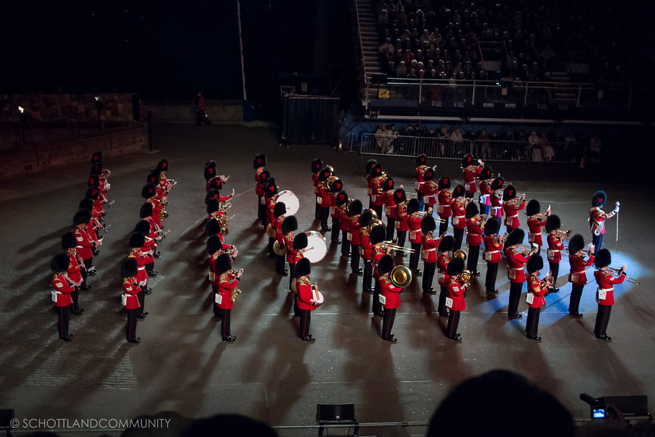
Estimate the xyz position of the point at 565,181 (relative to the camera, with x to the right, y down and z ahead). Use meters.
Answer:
(7.08, -1.10, 19.08)

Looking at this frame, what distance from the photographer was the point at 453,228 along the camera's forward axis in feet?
45.1

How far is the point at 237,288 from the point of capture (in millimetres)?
11344

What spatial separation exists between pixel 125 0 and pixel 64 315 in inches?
726

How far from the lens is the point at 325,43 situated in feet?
82.9

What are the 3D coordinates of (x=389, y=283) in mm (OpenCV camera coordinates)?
(893, 935, 9297)

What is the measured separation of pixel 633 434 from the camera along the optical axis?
221 inches

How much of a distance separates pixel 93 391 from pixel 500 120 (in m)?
16.2

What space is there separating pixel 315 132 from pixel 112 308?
42.4ft

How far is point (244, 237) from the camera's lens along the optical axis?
13.7m

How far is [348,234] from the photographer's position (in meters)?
13.5

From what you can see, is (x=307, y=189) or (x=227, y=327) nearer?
(x=227, y=327)

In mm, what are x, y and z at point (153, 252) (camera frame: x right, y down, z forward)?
(-3269, 636, 12047)

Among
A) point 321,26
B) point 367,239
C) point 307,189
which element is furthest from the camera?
point 321,26

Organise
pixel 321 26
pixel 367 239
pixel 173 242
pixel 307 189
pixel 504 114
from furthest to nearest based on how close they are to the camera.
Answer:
pixel 321 26 → pixel 504 114 → pixel 307 189 → pixel 173 242 → pixel 367 239

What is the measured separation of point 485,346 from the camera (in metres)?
9.73

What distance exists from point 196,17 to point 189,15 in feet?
1.00

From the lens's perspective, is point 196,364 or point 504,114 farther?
point 504,114

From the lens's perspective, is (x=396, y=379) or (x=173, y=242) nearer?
(x=396, y=379)

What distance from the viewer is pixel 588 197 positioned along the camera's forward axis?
687 inches

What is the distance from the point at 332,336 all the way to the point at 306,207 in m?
6.24

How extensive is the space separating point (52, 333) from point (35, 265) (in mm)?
2677

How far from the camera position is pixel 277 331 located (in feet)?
32.5
